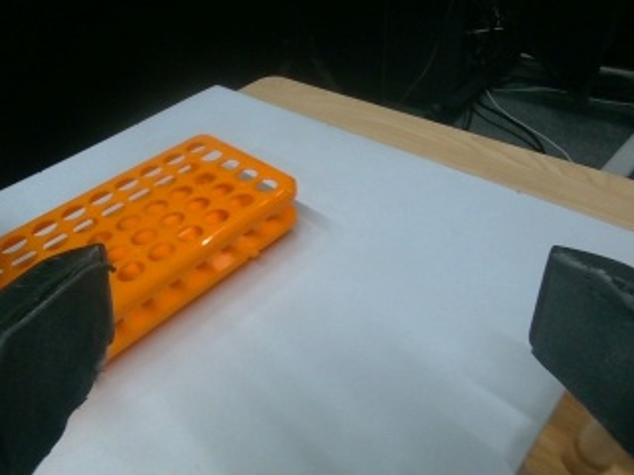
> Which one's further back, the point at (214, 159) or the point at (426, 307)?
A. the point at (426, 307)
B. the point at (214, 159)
B. the point at (214, 159)
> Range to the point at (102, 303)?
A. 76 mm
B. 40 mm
A. 76 mm
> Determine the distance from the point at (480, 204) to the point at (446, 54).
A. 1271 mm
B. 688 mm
A. 1271 mm
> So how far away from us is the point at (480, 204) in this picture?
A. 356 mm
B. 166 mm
A. 356 mm
